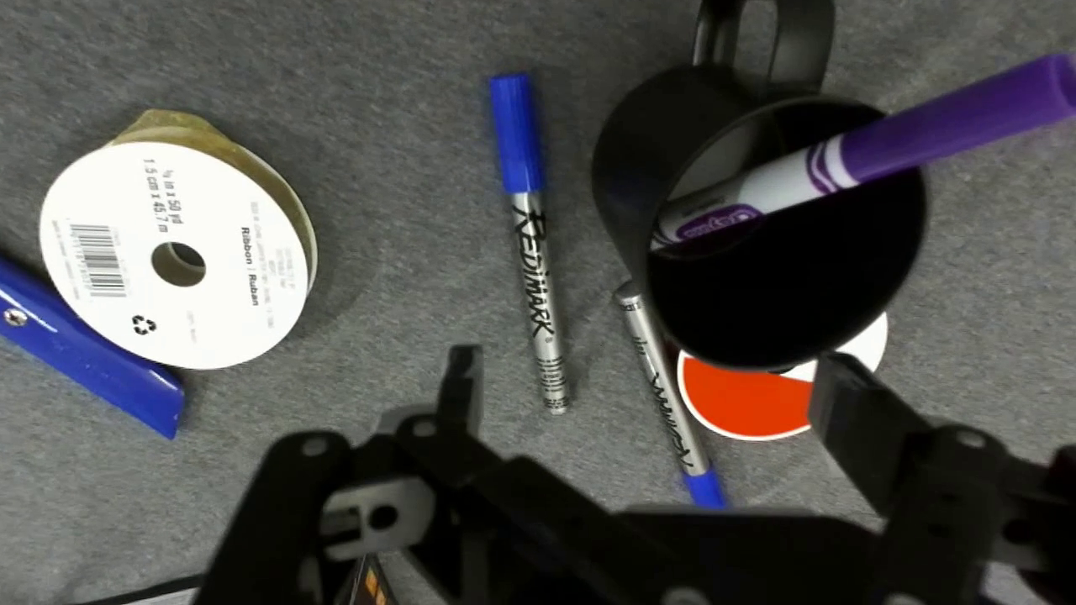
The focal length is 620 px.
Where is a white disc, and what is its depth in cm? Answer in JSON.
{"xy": [213, 253], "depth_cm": 25.3}
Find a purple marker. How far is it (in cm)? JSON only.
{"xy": [951, 127], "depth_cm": 13.1}
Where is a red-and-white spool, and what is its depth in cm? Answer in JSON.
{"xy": [743, 398], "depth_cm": 31.2}
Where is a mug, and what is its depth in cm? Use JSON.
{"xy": [782, 286], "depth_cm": 23.2}
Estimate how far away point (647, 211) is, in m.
0.182
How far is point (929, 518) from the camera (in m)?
0.087
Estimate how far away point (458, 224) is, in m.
0.282
